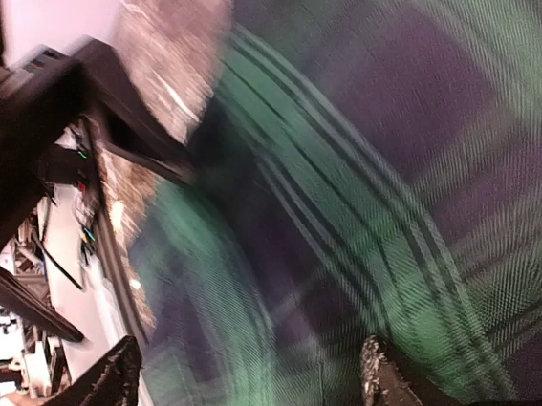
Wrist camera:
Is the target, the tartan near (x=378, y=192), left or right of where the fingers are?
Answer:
right
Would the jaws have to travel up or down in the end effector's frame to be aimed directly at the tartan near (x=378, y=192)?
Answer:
up
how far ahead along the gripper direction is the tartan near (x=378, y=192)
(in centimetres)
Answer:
3.6 centimetres
